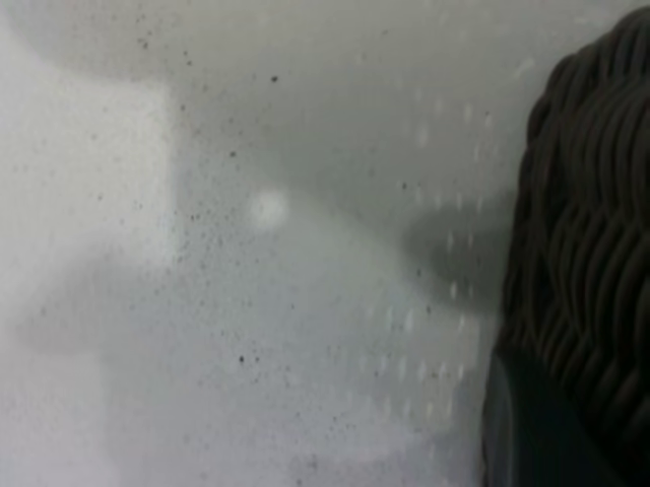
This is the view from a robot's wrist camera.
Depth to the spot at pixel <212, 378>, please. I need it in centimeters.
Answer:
14.7 centimeters
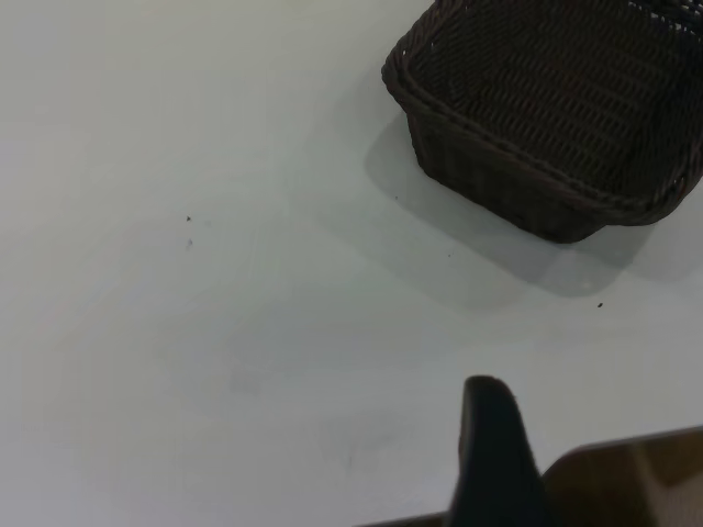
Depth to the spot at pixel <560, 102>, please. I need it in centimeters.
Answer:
50.8 centimeters
